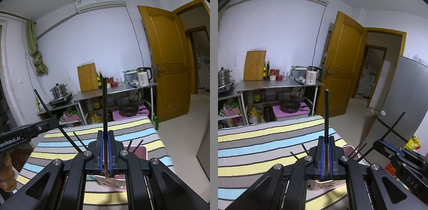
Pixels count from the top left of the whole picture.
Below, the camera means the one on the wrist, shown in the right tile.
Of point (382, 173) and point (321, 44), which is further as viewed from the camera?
point (321, 44)

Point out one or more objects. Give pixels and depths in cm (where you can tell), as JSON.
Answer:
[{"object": "yellow door", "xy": [342, 64], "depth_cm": 155.9}, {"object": "metal shelf", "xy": [276, 85], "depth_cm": 108.4}, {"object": "pink utensil basket", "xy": [349, 147], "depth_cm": 31.1}, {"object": "black chopstick", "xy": [326, 113]}, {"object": "grey fridge", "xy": [408, 97], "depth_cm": 69.5}, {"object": "striped cloth", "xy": [255, 145], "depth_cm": 36.1}]

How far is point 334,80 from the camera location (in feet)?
5.30

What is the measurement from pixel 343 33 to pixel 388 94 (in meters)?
1.13

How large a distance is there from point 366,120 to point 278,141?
219.7cm

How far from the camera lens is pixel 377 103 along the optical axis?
271.9cm

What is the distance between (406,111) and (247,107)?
1945mm

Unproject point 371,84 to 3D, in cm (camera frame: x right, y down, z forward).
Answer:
(195.3, -86.6, 366.5)

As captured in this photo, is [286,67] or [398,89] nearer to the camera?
[398,89]

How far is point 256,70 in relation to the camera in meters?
1.13

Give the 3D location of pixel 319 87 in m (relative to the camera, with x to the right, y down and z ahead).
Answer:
(-0.053, -0.276, 1.566)

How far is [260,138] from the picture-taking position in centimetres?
40.9

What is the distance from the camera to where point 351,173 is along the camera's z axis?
57 mm

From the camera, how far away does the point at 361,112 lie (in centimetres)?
256.9

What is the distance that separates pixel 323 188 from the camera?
0.817 ft

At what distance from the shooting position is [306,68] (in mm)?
1376

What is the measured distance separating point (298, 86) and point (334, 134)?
855 mm

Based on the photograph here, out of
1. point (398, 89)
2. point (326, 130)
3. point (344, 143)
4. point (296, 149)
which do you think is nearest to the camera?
point (326, 130)
